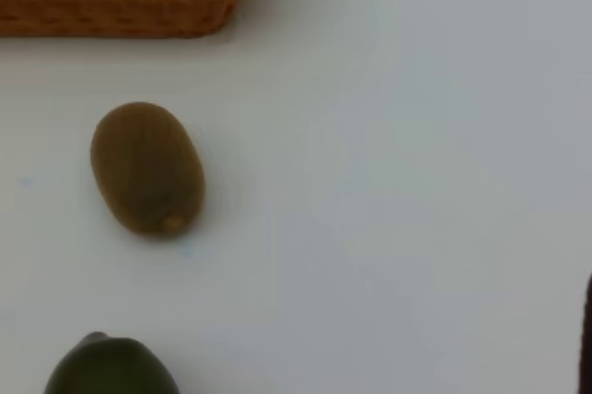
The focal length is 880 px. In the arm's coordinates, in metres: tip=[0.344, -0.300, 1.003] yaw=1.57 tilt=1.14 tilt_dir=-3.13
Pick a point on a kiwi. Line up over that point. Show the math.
Kiwi: pixel (147, 169)
Spot straight below the gripper: below the picture
Gap right in the picture ≈ -0.049 m
Gap up in the picture ≈ 0.201 m
Picture right, in the arm's axes = (cos(yaw), sin(yaw)) = (cos(1.57), sin(1.57)) = (0.001, 1.000)
Picture up, in the arm's axes = (-sin(yaw), cos(yaw)) = (-1.000, 0.001)
Move = gap right * picture right + gap up * picture up = -0.049 * (0.001, 1.000) + 0.201 * (-1.000, 0.001) = (-0.201, -0.049) m
Goal = tip + move = (0.344, -0.300) + (-0.201, -0.049) = (0.143, -0.349) m
Length of the move = sqrt((-0.201)^2 + (-0.049)^2) = 0.207 m
Already lined up (within 0.02 m)? 0.207 >= 0.02, so no
